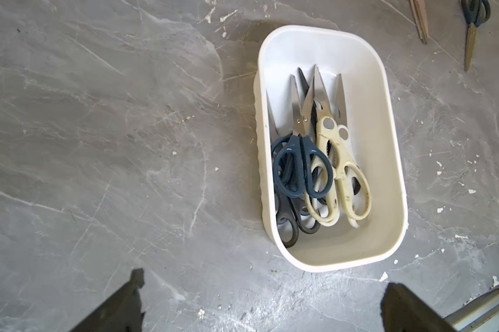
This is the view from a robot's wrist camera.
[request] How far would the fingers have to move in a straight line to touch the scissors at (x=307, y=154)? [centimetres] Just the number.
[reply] 20.4
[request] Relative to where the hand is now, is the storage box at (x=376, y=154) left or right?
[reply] right
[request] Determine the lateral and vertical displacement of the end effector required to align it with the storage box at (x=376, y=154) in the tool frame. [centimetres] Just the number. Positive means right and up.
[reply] 14.5, -5.5
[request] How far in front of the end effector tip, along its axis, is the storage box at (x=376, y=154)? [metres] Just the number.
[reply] 0.220
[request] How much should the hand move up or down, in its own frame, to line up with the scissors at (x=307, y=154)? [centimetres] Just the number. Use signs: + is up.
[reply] -4.1
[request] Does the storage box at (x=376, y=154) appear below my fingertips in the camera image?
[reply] no
